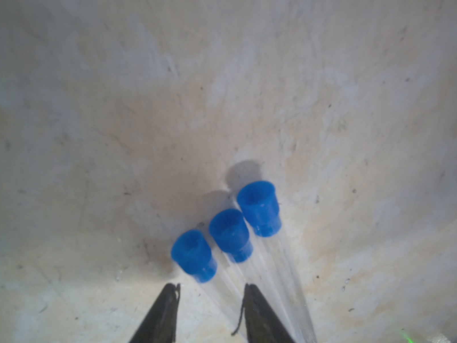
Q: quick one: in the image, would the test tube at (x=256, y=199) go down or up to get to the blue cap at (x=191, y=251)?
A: Down
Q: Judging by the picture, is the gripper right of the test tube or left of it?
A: Left
